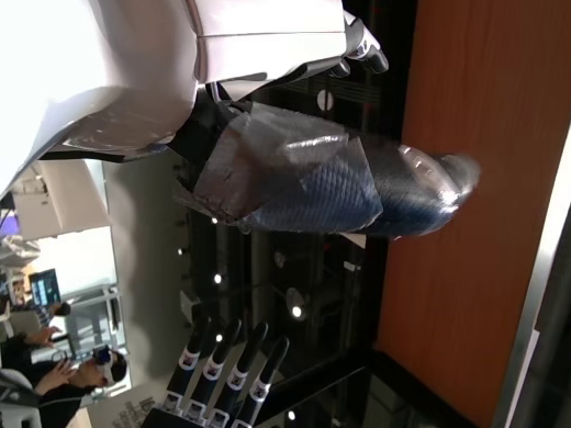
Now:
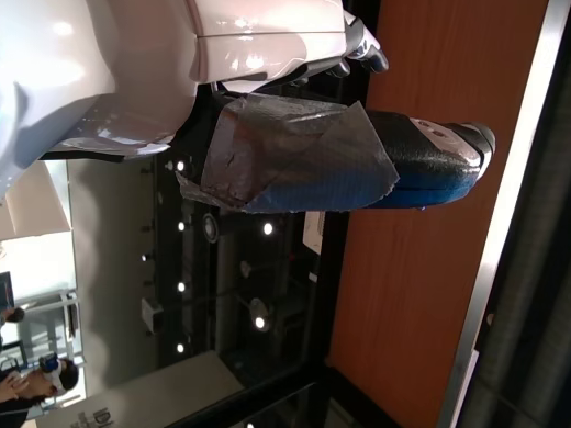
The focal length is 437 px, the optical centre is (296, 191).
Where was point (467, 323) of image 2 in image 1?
[526, 305]
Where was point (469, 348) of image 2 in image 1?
[529, 328]
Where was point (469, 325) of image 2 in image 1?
[529, 306]
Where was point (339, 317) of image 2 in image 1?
[387, 302]
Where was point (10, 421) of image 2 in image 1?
[65, 409]
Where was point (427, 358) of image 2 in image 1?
[483, 340]
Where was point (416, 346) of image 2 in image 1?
[471, 328]
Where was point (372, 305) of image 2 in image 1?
[422, 288]
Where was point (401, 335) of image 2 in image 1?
[453, 317]
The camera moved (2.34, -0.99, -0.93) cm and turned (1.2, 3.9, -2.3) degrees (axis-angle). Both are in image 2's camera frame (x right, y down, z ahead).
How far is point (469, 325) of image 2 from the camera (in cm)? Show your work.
Same point in image 1: (529, 306)
Lens distortion: small
Corrected for the turn = (529, 306) rotated by (-1.2, -3.9, 2.3) degrees = (489, 320)
Parallax in x = 489 − 469 = 20 px
Pixels from centre = 489 − 296 = 193 px
Depth = (focal length × move right − pixels from centre × move ahead) / parallax = (437 × 2.34 − 193 × (-0.93)) / 20 = (1022.58 − (-179.49)) / 20 = 1202.07 / 20 = 60.1 cm
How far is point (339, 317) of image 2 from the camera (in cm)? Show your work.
Same point in image 1: (387, 302)
Lens distortion: small
Corrected for the turn = (387, 302) rotated by (-1.2, -3.9, 2.3) degrees = (352, 313)
Parallax in x = 352 − 339 = 13 px
Pixels from centre = 352 − 296 = 56 px
Depth = (focal length × move right − pixels from centre × move ahead) / parallax = (437 × 2.34 − 56 × (-0.93)) / 13 = (1022.58 − (-52.08)) / 13 = 1074.66 / 13 = 82.7 cm
